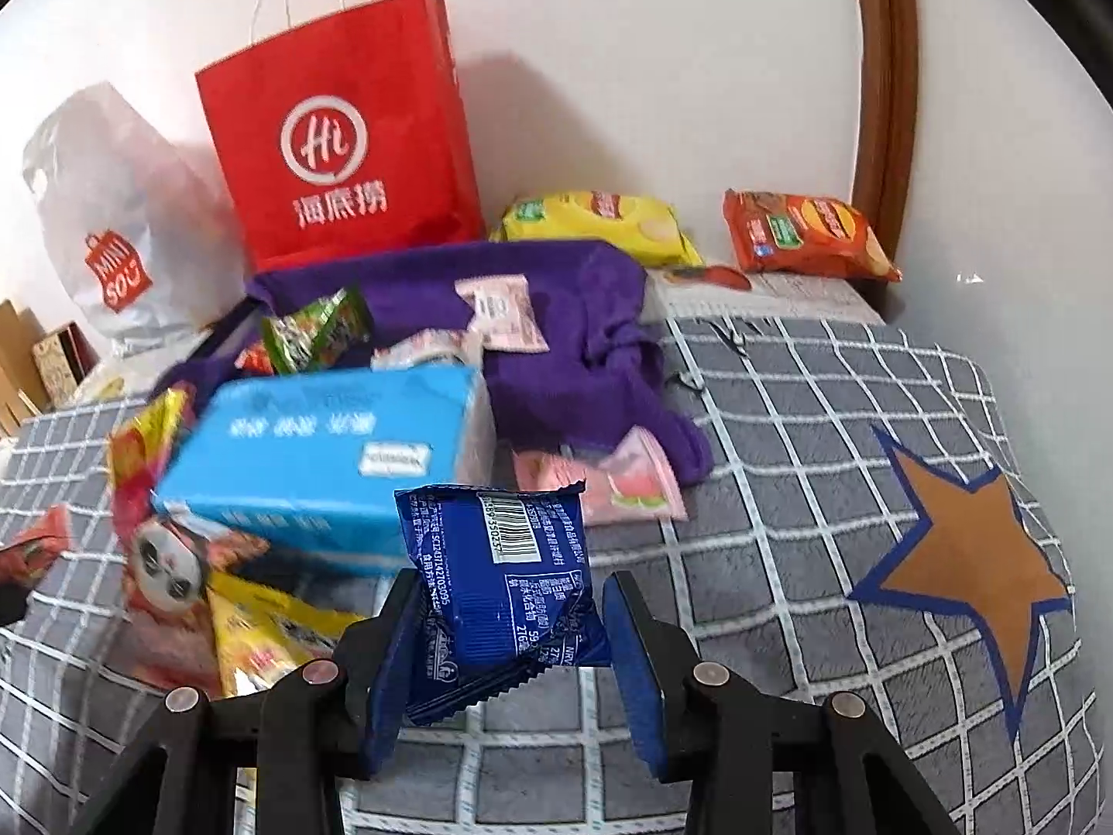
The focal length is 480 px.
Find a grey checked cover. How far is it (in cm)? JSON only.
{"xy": [513, 819], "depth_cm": 12.6}
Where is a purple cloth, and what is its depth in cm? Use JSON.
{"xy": [582, 393], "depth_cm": 22.7}
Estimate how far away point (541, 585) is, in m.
0.111
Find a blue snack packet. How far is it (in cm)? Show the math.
Position in the image: (499, 561)
Edges: (430, 604), (592, 595)
Size in the image = sqrt((592 - 430)**2 + (604 - 595)**2) = 162 px
Real size ~ 3.9 cm
Distance = focal length * real size / size in the image = 480 * 3.9 / 162 = 11.6 cm
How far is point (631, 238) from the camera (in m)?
0.380
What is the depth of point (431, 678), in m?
0.099
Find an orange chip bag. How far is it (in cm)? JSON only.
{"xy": [814, 235], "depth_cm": 36.7}
